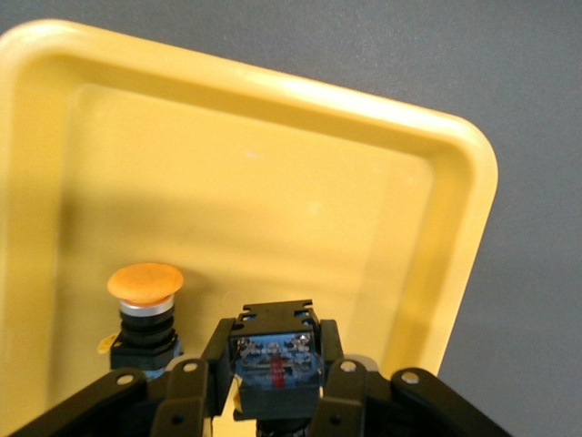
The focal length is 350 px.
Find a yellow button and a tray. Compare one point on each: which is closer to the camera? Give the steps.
Yellow button: at (142, 284), depth ≈ 18.9 cm
Tray: at (284, 187), depth ≈ 21.3 cm
Depths: 18.9 < 21.3
Answer: yellow button
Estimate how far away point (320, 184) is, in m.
0.215
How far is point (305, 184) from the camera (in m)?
0.214
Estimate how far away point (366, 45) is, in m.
0.202
